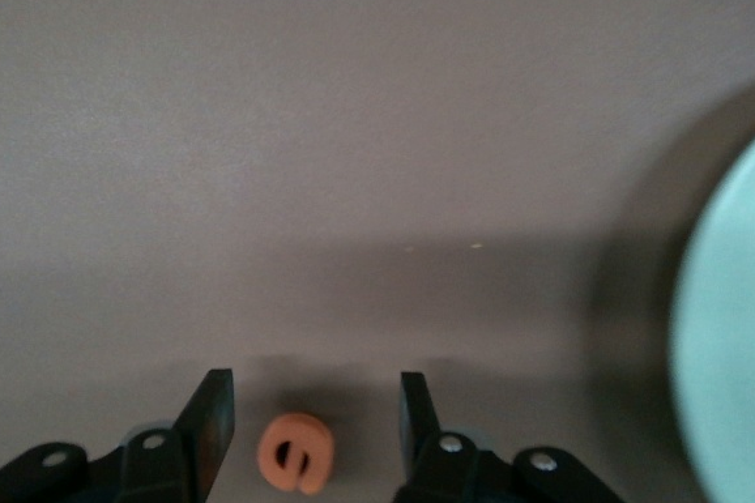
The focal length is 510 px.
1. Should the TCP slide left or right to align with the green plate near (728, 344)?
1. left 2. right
2
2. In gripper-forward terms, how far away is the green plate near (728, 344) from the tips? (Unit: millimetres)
6 millimetres
